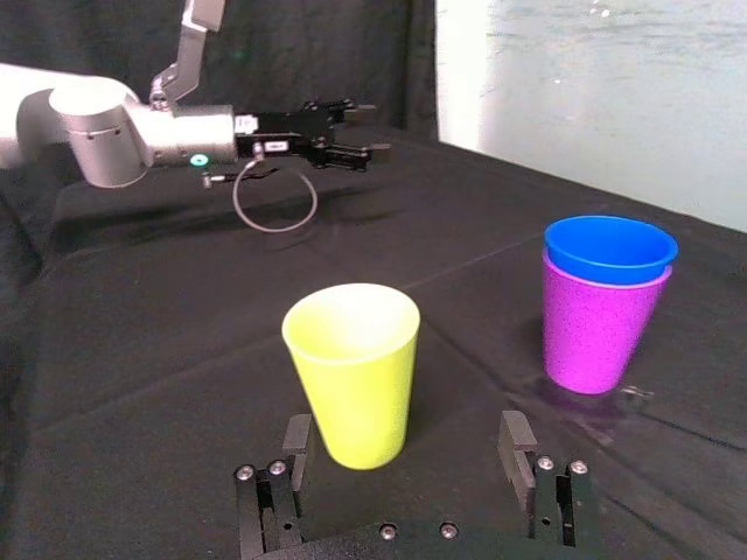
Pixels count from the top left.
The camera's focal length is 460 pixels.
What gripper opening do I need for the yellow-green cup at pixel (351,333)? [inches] 2.2in
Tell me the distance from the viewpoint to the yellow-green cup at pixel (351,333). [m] 0.244m
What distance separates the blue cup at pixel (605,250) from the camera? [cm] 27.5cm
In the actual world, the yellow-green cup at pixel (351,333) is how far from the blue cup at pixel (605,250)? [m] 0.160m
